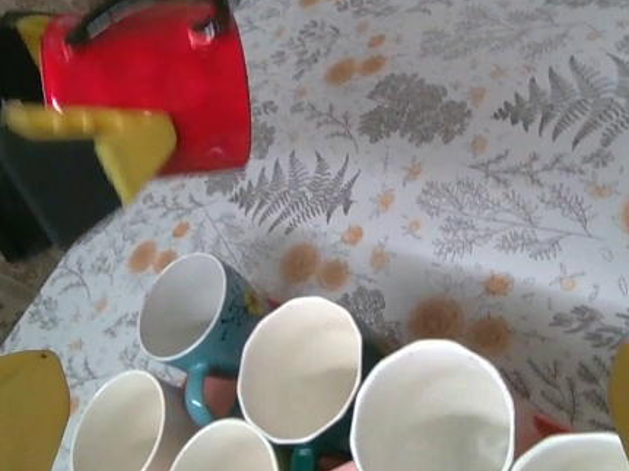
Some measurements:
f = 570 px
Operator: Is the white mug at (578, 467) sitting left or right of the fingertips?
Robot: right
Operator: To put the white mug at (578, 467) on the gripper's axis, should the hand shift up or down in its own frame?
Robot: down
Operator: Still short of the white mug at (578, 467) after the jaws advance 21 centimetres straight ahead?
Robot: no
